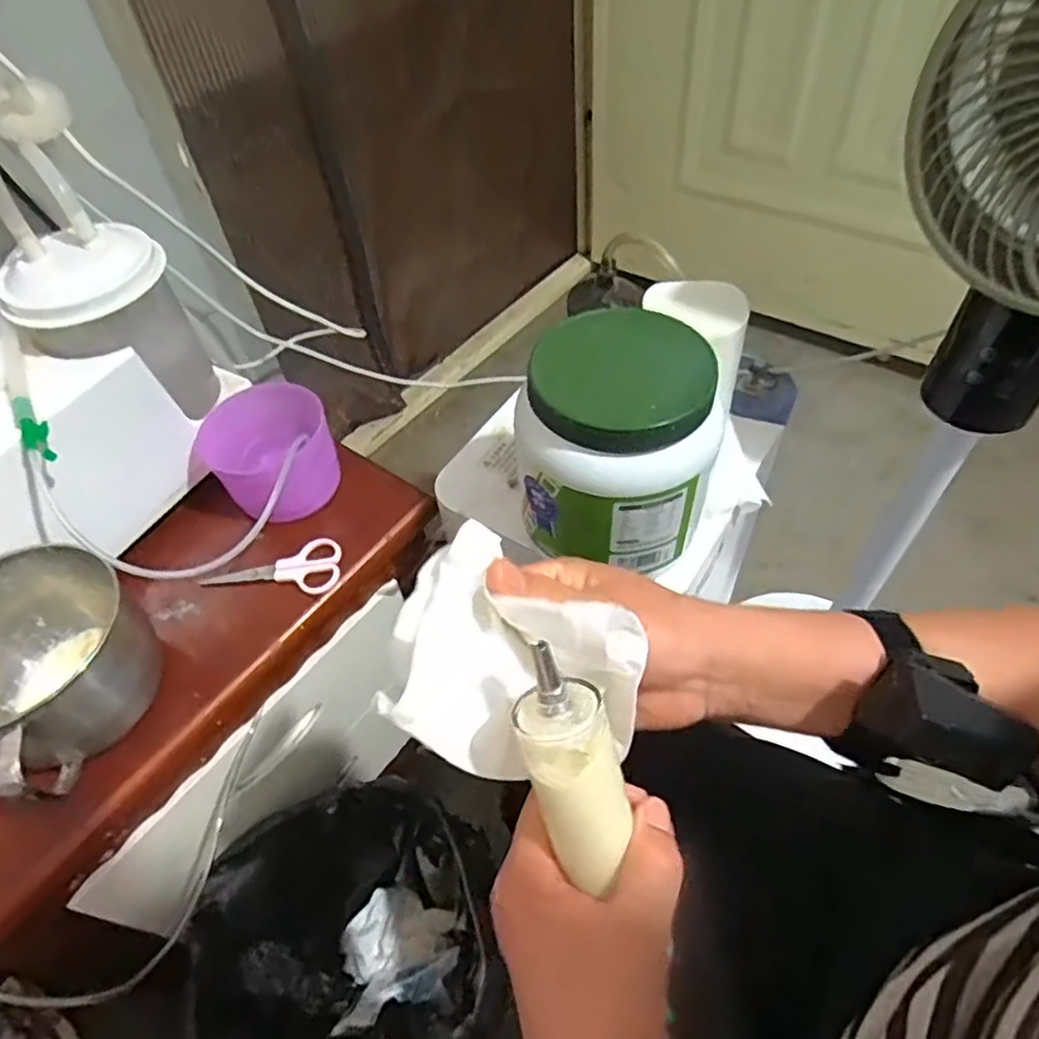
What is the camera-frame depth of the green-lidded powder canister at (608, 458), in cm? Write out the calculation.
Edges: (643, 308), (645, 575)
Physical size across the line of sight ≈ 18.5 cm
Size in pixels = sqrt((645 - 643)^2 + (575 - 308)^2) = 267 px
Focal length ≈ 690 px
Distance = focal length * physical size / size in pixels = 690 * 18.5 / 267 = 47.8 cm
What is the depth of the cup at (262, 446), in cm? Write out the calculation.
Edges: (194, 452), (338, 452)
Physical size across the line of sight ≈ 12.4 cm
Size in pixels = 338 - 194 = 144 px
Distance = focal length * physical size / size in pixels = 690 * 12.4 / 144 = 59.4 cm
